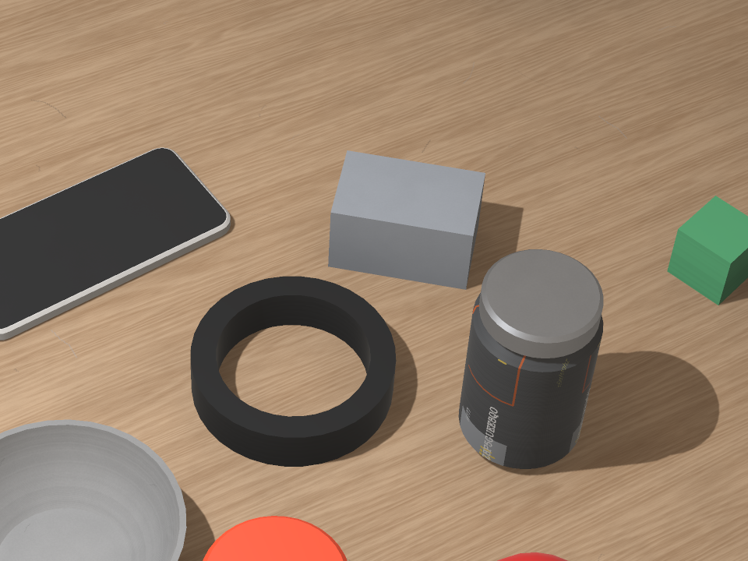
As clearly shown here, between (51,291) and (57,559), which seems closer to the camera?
(57,559)

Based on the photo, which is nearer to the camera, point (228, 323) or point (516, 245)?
point (228, 323)

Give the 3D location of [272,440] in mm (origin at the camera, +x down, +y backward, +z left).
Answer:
(76, -900, 48)

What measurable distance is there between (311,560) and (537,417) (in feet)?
0.62

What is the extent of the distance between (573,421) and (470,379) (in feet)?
0.18

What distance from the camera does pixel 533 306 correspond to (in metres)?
0.85

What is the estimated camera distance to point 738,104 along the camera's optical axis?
1095 millimetres

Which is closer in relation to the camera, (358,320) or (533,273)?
(533,273)

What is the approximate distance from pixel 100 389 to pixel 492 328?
0.21m

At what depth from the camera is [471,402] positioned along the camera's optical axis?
0.90 metres

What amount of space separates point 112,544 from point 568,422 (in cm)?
22.1

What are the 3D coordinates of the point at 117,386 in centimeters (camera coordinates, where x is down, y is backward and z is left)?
(5.3, -94.1, 12.8)

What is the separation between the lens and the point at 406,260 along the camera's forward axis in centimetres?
98.4

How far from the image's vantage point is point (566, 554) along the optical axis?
89.0cm

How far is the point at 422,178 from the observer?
98.5cm

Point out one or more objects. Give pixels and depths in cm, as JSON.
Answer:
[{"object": "block", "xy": [405, 220], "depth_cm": 96.6}]

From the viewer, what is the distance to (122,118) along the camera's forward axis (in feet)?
3.49

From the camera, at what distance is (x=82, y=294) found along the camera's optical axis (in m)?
0.97
